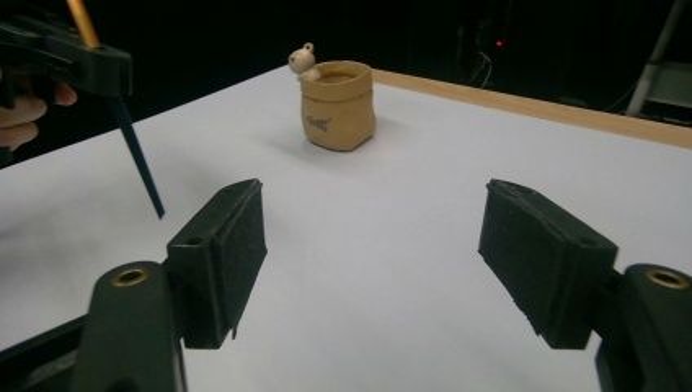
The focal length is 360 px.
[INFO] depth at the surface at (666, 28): 120 centimetres
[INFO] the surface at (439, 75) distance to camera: 161 centimetres
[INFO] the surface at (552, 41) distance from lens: 146 centimetres
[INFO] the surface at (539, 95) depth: 159 centimetres
